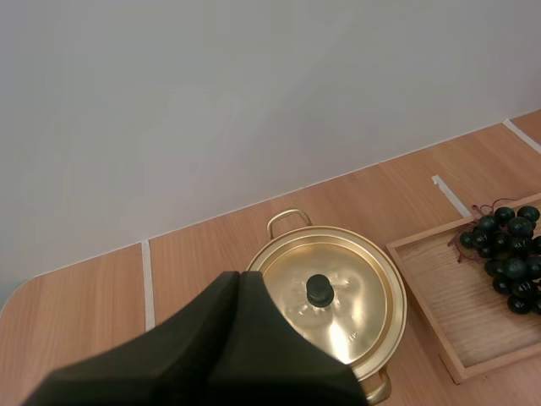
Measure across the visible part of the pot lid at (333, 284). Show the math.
Physical size ≈ 16.4 cm
Opposite edges: (283, 234), (396, 348)
Size in pixels = √((396 − 283)² + (348 − 234)²) = 161 px
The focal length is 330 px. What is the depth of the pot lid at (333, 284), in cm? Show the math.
Distance from the camera = focal length × physical size ÷ size in pixels = 330 × 16.4 ÷ 161 = 33.6 cm
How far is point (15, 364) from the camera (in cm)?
42.0
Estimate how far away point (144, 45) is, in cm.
30.2
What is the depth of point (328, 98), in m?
0.407
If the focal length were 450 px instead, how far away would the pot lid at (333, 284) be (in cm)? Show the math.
Distance from the camera = focal length × physical size ÷ size in pixels = 450 × 16.4 ÷ 161 = 45.8 cm
